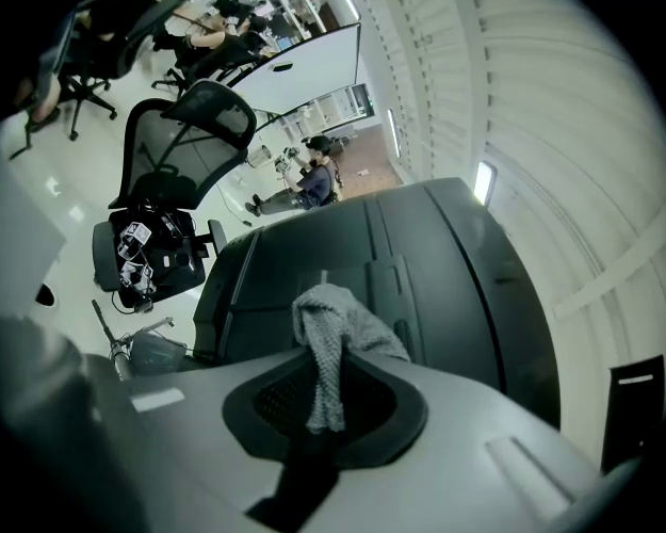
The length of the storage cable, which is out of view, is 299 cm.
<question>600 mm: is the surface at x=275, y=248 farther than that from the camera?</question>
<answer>no</answer>
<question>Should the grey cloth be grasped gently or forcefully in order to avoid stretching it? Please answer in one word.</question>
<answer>Gently</answer>
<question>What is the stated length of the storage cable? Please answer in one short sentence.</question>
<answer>The stated length of the storage cable is 299 cm.</answer>
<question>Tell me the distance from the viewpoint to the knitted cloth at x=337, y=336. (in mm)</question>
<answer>around 94 mm</answer>
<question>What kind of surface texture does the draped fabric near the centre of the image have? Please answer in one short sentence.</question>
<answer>The fabric has a bumpy, woven or knitted texture.</answer>
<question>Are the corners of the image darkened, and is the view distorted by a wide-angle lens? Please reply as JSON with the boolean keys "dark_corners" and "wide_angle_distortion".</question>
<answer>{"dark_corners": true, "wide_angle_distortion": true}</answer>
